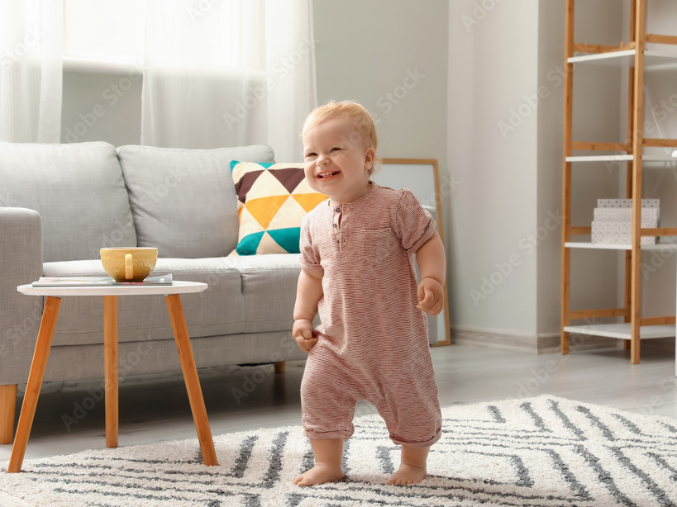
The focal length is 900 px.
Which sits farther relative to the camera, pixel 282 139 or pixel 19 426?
pixel 282 139

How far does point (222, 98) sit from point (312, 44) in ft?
1.55

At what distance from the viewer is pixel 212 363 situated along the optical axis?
8.12 ft

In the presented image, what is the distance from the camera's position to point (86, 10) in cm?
331

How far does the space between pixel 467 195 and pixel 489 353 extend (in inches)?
30.2

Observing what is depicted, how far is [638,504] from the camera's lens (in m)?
1.61

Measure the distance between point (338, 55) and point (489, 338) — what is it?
1.43 meters

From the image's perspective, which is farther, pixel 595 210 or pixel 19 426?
pixel 595 210

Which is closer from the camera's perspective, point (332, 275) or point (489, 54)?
point (332, 275)

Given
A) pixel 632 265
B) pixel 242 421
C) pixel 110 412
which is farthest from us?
pixel 632 265

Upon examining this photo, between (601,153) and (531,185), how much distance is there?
0.47m

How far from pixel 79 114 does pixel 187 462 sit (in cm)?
181

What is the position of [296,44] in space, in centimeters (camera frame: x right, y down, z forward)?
(-17, -86, 371)

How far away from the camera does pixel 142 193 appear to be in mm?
2968

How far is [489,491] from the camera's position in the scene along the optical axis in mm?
1688

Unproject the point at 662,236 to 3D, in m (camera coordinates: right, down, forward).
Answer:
(1.37, -0.07, 3.84)

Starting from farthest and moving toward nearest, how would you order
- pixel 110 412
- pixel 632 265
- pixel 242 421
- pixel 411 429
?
pixel 632 265
pixel 242 421
pixel 110 412
pixel 411 429

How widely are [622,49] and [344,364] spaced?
2546mm

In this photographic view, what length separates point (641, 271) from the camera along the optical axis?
4050mm

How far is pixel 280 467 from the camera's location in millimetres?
1850

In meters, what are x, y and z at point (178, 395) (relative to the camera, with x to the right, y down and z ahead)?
(-0.51, 0.45, 2.85)

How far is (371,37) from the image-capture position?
13.4 feet

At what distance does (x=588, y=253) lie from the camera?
159 inches
